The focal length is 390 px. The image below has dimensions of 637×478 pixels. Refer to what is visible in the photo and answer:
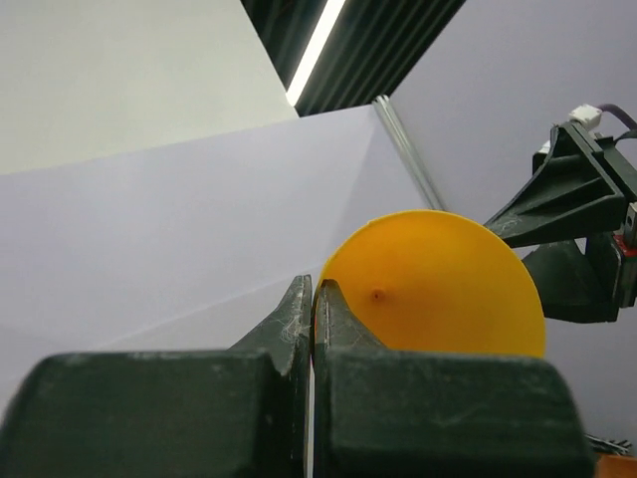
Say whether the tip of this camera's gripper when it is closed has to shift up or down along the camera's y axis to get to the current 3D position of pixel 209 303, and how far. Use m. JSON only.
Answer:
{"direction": "down", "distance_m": 0.099}

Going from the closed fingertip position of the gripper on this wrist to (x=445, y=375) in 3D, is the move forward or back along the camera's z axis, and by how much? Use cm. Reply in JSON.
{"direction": "back", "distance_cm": 11.6}

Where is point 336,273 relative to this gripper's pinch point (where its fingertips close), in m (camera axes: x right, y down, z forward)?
(0.009, -0.004, 0.005)

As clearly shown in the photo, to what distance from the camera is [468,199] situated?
36.09 inches

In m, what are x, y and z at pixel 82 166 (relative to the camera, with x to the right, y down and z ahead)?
(-0.451, -0.141, 0.733)

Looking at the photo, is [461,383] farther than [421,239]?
No

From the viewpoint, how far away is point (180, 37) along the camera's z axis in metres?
1.006

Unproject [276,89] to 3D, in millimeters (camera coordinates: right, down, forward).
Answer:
(-117, -413, 1058)

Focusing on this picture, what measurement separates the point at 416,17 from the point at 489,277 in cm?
265.8

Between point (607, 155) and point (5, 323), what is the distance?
788 millimetres

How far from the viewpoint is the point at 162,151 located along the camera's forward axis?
0.800 meters

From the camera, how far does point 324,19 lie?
2.146 metres

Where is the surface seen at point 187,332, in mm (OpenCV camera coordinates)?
(-236, 163, 694)

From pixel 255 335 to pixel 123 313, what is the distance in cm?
67.0

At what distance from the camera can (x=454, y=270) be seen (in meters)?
0.156

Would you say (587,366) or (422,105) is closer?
(587,366)

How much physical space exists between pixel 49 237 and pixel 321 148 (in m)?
0.589

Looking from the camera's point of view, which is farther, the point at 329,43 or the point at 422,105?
the point at 329,43

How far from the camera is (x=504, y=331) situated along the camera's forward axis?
146mm

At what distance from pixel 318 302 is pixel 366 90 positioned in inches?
122.68

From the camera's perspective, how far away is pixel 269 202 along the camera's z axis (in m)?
0.843

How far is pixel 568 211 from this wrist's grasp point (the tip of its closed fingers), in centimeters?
15.9

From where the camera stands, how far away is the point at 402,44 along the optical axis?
2.559 meters

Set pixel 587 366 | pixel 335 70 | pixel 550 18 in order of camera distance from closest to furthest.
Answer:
pixel 550 18 < pixel 587 366 < pixel 335 70

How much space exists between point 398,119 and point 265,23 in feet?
4.987

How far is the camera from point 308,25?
7.301 feet

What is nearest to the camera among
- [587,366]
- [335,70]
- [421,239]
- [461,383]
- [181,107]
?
[461,383]
